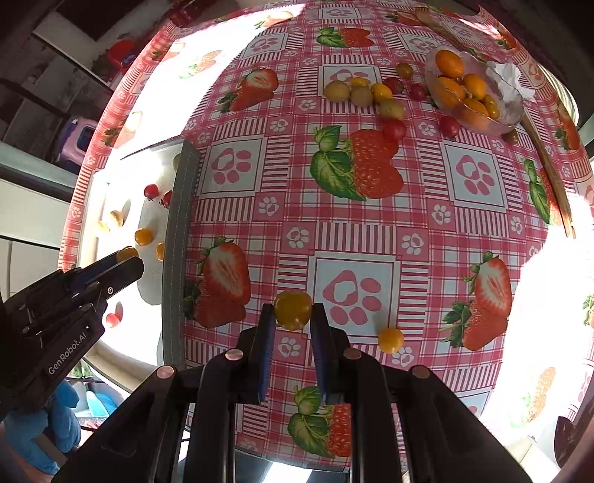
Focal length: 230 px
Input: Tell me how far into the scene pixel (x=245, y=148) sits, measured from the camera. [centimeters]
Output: That's 22.2 centimeters.
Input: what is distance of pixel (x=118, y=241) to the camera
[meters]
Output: It's 0.248 meters away.
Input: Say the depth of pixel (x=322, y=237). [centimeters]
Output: 19.1 centimeters.
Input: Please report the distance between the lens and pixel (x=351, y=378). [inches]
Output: It's 2.6 inches away.
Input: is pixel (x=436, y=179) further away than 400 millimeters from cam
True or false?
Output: False.
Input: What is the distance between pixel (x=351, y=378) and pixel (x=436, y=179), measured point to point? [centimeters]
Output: Roughly 19.0 centimeters.
